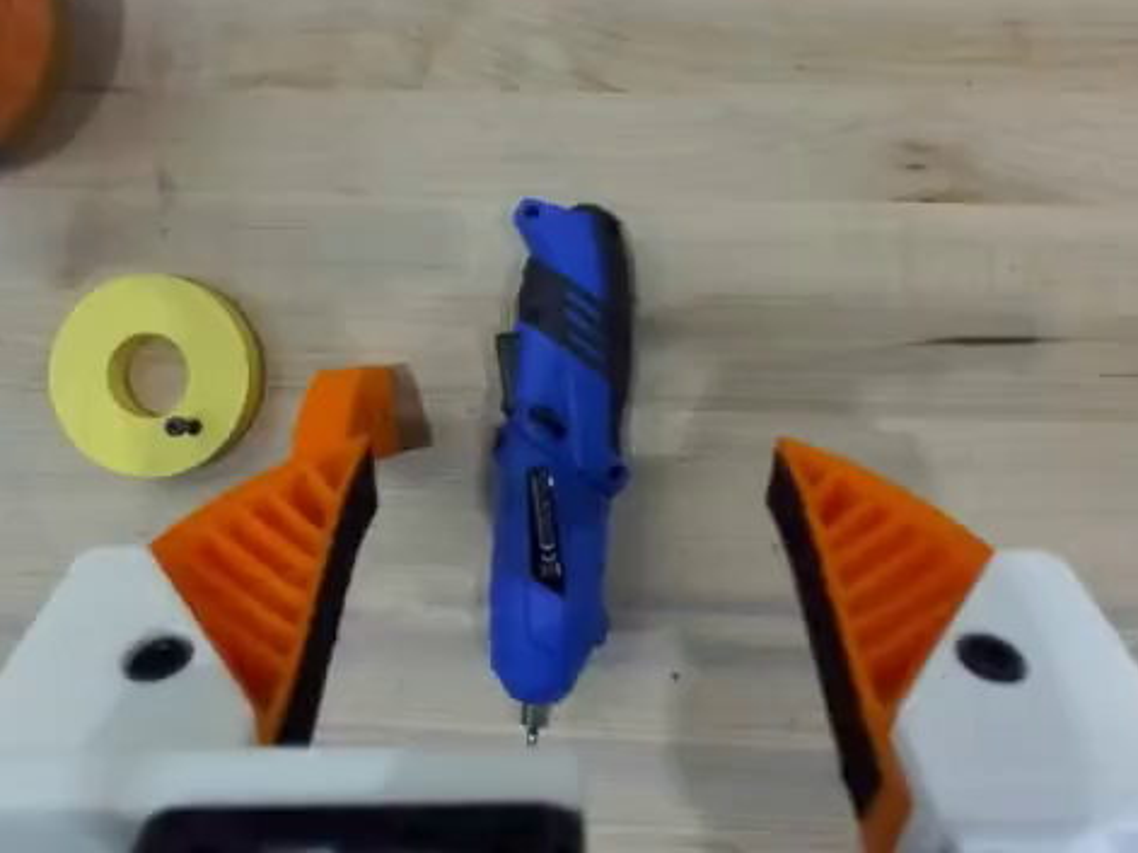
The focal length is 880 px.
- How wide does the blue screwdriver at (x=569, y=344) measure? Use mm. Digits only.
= 53
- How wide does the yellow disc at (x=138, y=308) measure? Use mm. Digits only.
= 92
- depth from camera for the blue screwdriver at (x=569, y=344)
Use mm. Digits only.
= 348
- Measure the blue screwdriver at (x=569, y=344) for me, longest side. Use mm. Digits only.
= 196
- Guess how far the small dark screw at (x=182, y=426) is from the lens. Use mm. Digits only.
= 370
